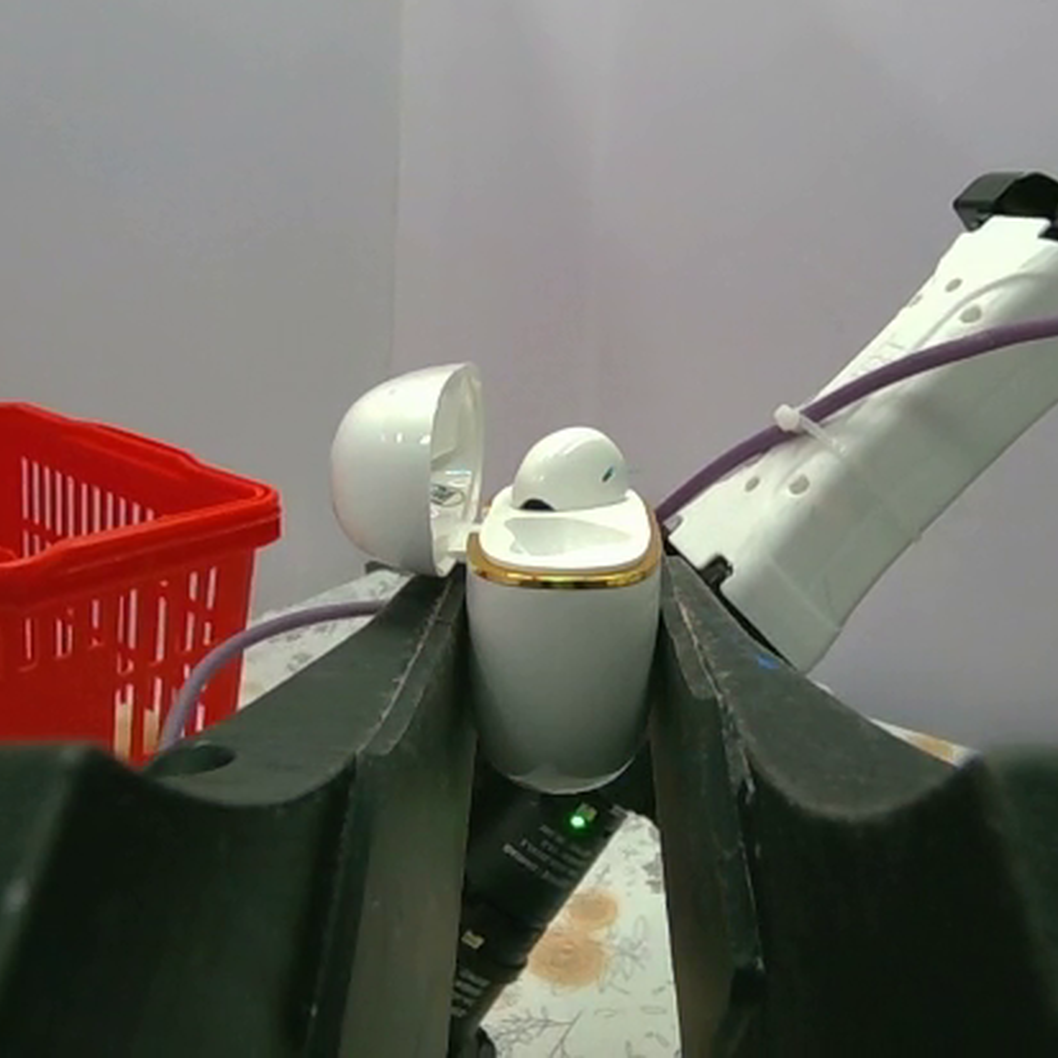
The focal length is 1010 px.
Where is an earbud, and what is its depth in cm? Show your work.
Position in the image: (575, 470)
Opposite edges: (518, 470), (626, 470)
Apparent span = 626 - 518 = 108 px
Physical span ≈ 1.4 cm
Distance = focal length · physical span / apparent span = 1010 · 1.4 / 108 = 13.1 cm
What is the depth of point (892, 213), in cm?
78.2
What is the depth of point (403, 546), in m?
0.110
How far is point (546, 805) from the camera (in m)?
0.348
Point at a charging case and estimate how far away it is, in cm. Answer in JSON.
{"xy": [562, 585], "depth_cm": 10.7}
